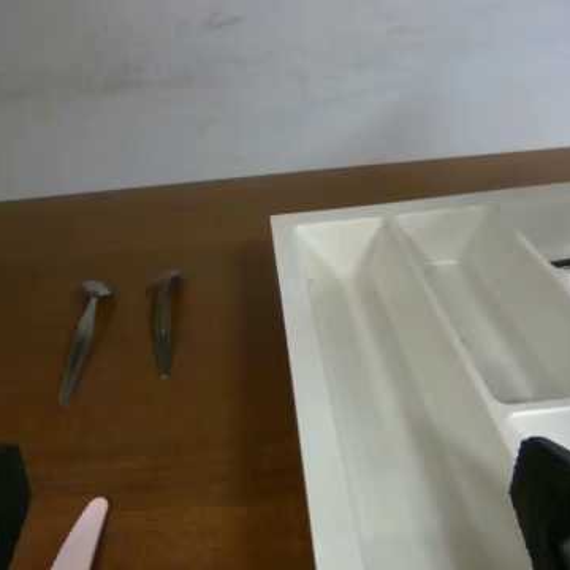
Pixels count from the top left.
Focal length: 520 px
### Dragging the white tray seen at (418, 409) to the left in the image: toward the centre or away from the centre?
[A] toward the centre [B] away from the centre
A

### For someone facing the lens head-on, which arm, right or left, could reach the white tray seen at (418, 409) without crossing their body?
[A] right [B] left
B

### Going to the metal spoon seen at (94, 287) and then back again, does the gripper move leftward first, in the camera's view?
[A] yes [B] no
A

